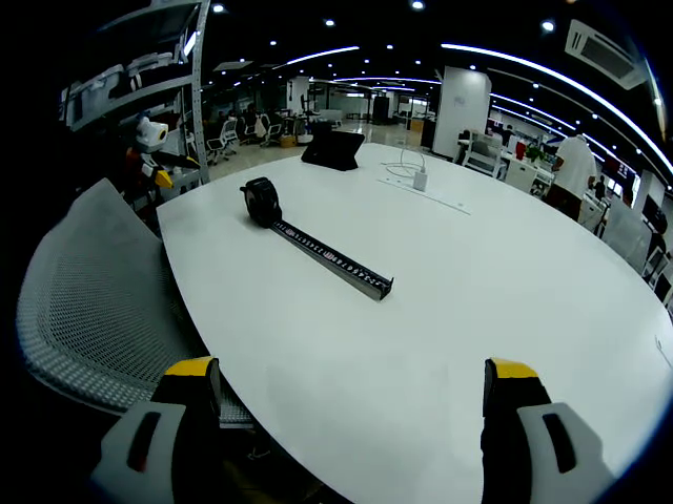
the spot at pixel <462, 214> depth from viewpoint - 0.5 m.
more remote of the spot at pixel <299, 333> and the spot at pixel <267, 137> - The spot at pixel <267, 137>.
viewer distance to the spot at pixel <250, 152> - 4.3 m.
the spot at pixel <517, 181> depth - 2.3 m.
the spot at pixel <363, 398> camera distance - 0.2 m.
